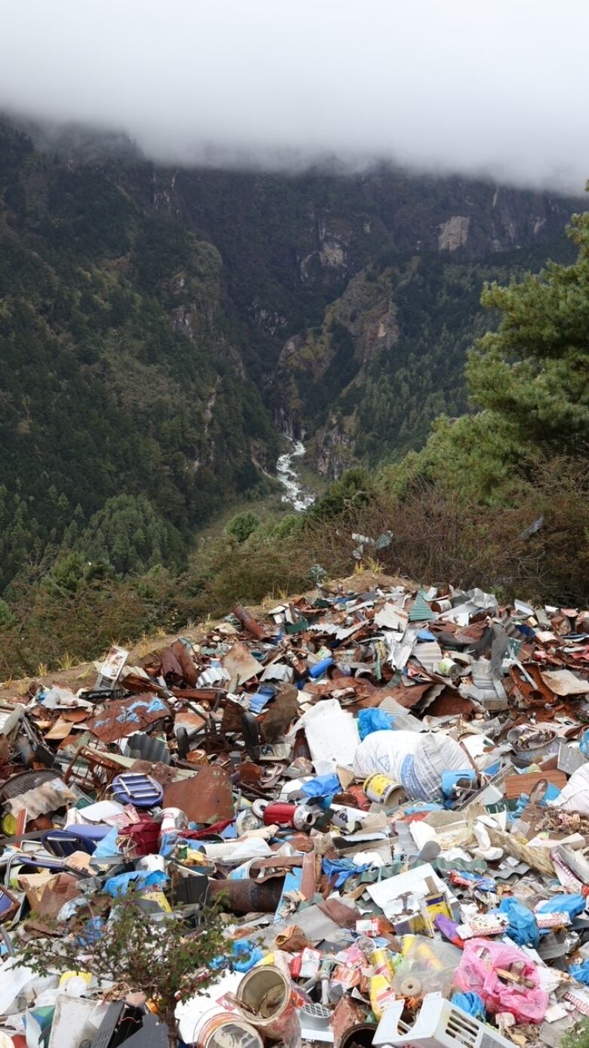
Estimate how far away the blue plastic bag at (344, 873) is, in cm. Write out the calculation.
Opposite edges: (321, 868), (367, 869)
True span: about 23.6 cm
Span in pixels = sqrt((367 - 321)^2 + (869 - 868)^2) = 46 px
Focal length: about 770 px
Distance from the camera = focal length * true span / span in pixels = 770 * 23.6 / 46 = 395.0 cm
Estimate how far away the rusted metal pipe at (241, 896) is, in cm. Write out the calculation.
Opposite edges: (207, 898), (280, 895)
True span: about 36.6 cm
Span in pixels = sqrt((280 - 207)^2 + (898 - 895)^2) = 73 px
Distance from the camera = focal length * true span / span in pixels = 770 * 36.6 / 73 = 386.1 cm
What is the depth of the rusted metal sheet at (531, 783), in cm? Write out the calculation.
Opposite edges: (504, 789), (565, 775)
True span: about 39.0 cm
Span in pixels = sqrt((565 - 504)^2 + (789 - 775)^2) = 63 px
Distance from the camera = focal length * true span / span in pixels = 770 * 39.0 / 63 = 476.7 cm
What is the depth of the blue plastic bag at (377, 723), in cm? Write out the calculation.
Opposite edges: (357, 730), (392, 718)
True span: about 29.4 cm
Span in pixels = sqrt((392 - 357)^2 + (730 - 718)^2) = 37 px
Distance from the camera = focal length * true span / span in pixels = 770 * 29.4 / 37 = 611.8 cm
